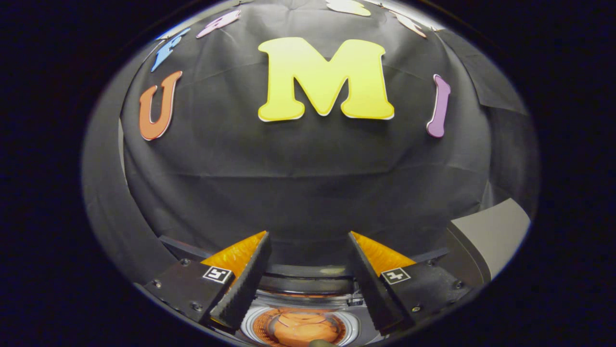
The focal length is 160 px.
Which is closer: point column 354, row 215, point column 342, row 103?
point column 342, row 103
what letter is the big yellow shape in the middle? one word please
m
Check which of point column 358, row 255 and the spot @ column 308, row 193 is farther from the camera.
the spot @ column 308, row 193
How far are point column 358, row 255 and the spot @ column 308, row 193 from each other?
0.357 m
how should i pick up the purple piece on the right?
grip it gently by its sides
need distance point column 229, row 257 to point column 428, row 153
0.595 m
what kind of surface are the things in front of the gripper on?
they're on a black, slightly creased cloth.
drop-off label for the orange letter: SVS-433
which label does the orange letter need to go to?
the orange letter goes to SVS-433.
